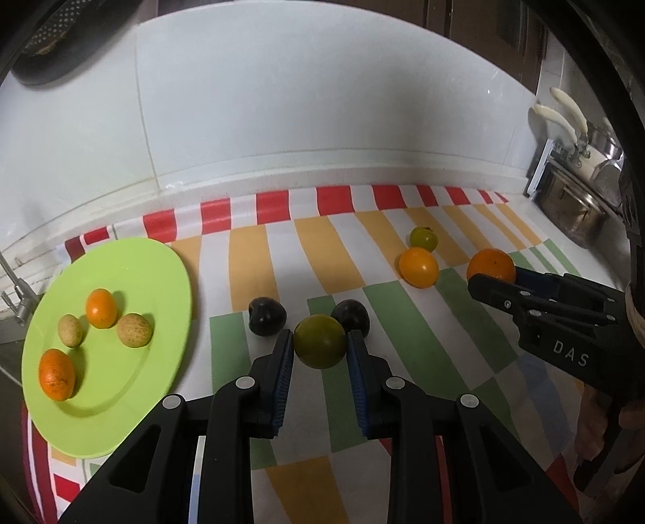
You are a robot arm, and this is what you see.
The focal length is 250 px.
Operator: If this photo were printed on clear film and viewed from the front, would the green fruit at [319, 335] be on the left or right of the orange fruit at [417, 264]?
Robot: left
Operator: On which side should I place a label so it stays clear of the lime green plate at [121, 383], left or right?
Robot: right
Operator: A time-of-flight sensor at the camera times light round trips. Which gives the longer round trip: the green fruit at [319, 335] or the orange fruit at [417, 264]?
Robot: the orange fruit
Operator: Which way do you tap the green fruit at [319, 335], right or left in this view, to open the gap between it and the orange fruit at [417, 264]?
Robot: left
